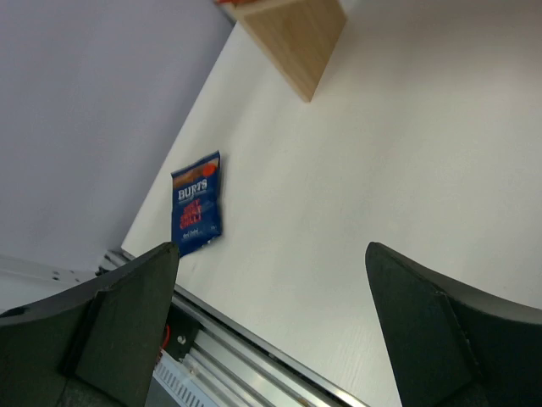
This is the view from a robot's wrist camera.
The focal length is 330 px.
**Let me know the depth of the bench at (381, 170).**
47.0 centimeters

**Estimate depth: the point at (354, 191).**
48.3 centimeters

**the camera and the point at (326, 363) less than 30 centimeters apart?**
no

